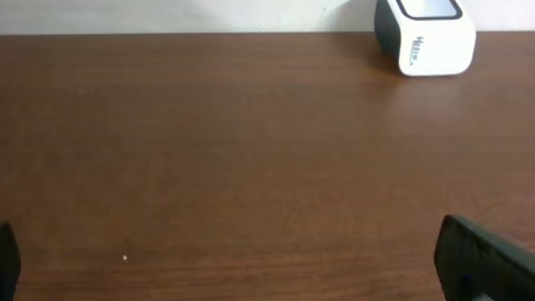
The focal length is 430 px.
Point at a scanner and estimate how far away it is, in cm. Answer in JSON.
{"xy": [425, 28], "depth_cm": 48.6}
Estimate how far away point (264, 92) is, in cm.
48.3
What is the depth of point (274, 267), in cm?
28.4
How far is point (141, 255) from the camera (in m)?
0.292
